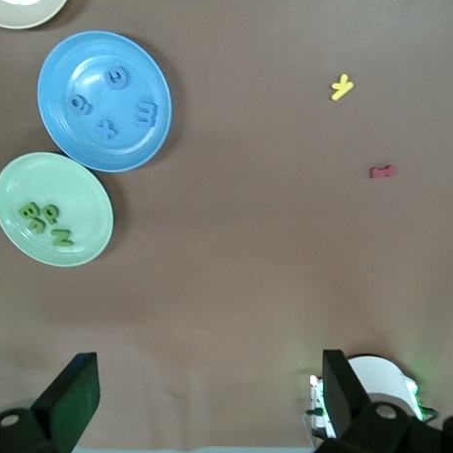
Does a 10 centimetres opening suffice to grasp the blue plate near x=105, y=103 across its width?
No
